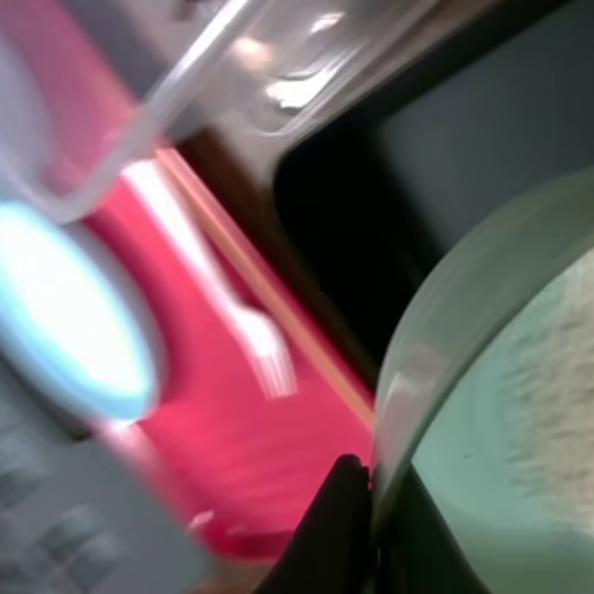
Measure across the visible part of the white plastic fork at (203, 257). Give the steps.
Real span ≈ 14.9 cm
Opposite edges: (141, 161), (292, 394)
Span in the image = √((292 − 141)² + (394 − 161)²) = 278 px
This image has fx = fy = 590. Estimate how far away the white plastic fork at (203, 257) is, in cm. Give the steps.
Distance from the camera = focal length × real span / span in the image = 590 × 14.9 / 278 = 31.6 cm
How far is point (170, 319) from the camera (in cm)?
35.9
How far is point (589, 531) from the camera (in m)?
0.137
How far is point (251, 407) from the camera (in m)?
0.364
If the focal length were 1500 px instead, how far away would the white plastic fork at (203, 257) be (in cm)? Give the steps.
Distance from the camera = focal length × real span / span in the image = 1500 × 14.9 / 278 = 80.4 cm
